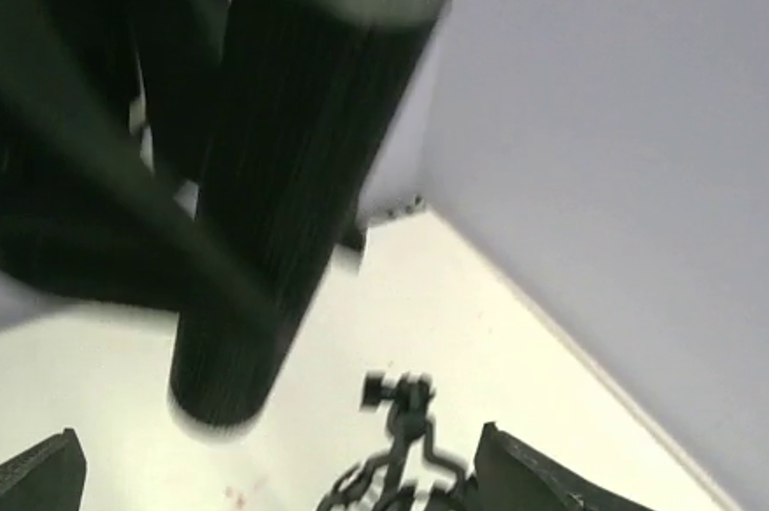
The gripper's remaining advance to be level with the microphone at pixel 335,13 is 3.5 centimeters.
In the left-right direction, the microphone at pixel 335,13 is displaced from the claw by 1.1 centimeters to the right.
